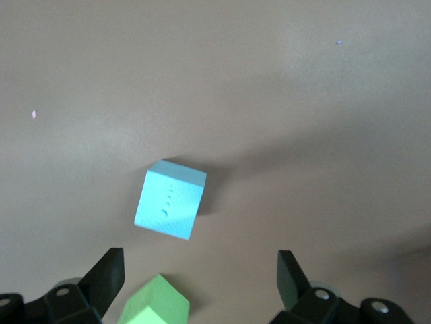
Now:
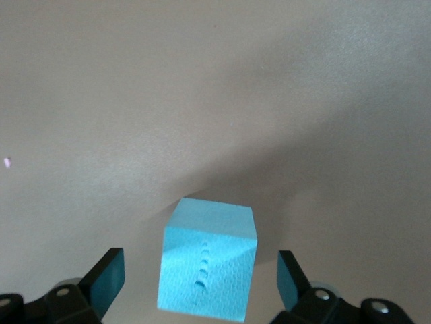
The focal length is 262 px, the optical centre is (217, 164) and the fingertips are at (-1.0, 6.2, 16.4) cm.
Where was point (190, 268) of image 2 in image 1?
[159, 200]
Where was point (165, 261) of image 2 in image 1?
[144, 193]
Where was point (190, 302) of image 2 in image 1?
[156, 222]
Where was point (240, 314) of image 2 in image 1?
[187, 234]
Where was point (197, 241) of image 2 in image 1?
[166, 183]
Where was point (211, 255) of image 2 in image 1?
[174, 193]
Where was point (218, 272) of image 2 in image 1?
[177, 205]
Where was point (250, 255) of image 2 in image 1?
[198, 197]
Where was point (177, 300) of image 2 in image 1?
[148, 219]
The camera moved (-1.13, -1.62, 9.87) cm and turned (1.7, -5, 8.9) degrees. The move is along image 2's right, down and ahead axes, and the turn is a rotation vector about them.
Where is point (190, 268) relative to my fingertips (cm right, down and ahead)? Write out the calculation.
In image 1: (159, 200)
Lens distortion: small
With the camera's turn undone = (159, 200) rotated by (-1.7, 5, -8.9) degrees = (189, 214)
Parallax in y = 214 - 268 = -54 px
Pixels from centre = 214 - 164 = 50 px
Depth = (focal length · move down - pixels from centre · move ahead) / parallax = (262 · (-1.62) - 50 · 9.87) / (-54) = (-424.44 - 493.5) / (-54) = -917.94 / (-54) = 17.0 cm
Right of the camera = (x - centre x) · depth / focal length = (190 - 217) · 17.0 / 262 = -1.8 cm
Down from the camera = (y - centre y) · depth / focal length = (268 - 164) · 17.0 / 262 = 6.7 cm
From the fingertips = (right, down, depth) - fingertips = (-1.8, 6.7, 17.0) - (-1.0, 6.2, 16.4) = (-0.8, 0.5, 0.6) cm
Would the fingertips close on that exact spot? maybe
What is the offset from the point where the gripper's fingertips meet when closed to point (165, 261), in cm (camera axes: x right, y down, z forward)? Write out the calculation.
In image 1: (144, 193)
Lens distortion: small
With the camera's turn undone = (144, 193) rotated by (-1.7, 5, -8.9) degrees = (174, 209)
Parallax in y = 209 - 261 = -52 px
Pixels from centre = 209 - 164 = 45 px
Depth = (focal length · move down - pixels from centre · move ahead) / parallax = (262 · (-1.62) - 45 · 9.87) / (-52) = (-424.44 - 444.15) / (-52) = -868.59 / (-52) = 16.7 cm
Right of the camera = (x - centre x) · depth / focal length = (165 - 217) · 16.7 / 262 = -3.3 cm
Down from the camera = (y - centre y) · depth / focal length = (261 - 164) · 16.7 / 262 = 6.2 cm
From the fingertips = (right, down, depth) - fingertips = (-3.3, 6.2, 16.7) - (-1.0, 6.2, 16.4) = (-2.3, 0.0, 0.3) cm
Would the fingertips close on that exact spot? maybe
